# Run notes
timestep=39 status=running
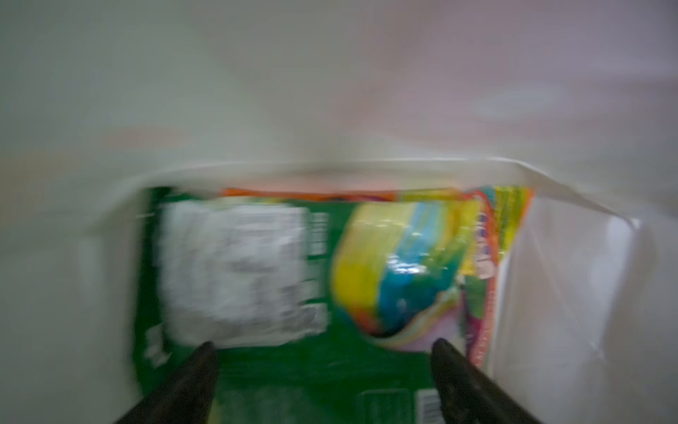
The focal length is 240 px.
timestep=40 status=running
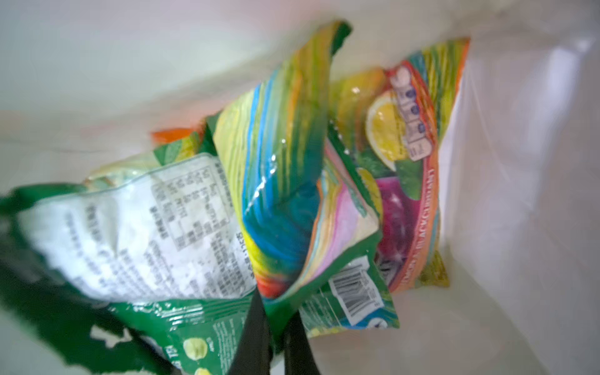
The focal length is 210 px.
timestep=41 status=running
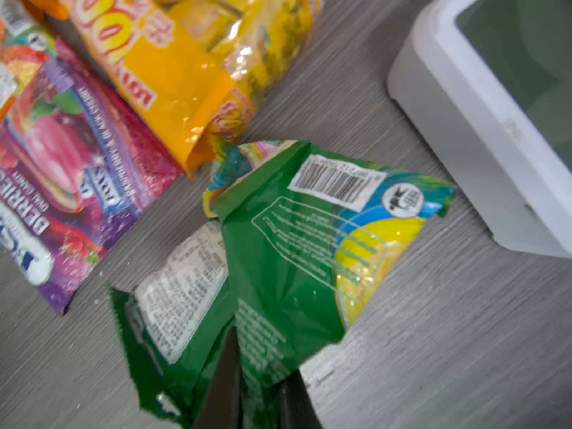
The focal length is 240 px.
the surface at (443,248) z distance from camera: 0.158 m
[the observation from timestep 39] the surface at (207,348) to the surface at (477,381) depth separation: 0.020 m
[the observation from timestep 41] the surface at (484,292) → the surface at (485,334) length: 0.024 m
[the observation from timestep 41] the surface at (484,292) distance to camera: 0.156 m
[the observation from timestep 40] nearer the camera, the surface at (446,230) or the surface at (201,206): The surface at (201,206)
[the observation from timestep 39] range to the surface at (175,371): 0.072 m
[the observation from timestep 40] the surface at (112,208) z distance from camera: 0.064 m
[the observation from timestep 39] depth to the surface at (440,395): 0.085 m
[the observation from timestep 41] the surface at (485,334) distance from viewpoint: 0.155 m
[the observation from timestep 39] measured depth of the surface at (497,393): 0.063 m
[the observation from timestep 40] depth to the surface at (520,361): 0.119 m
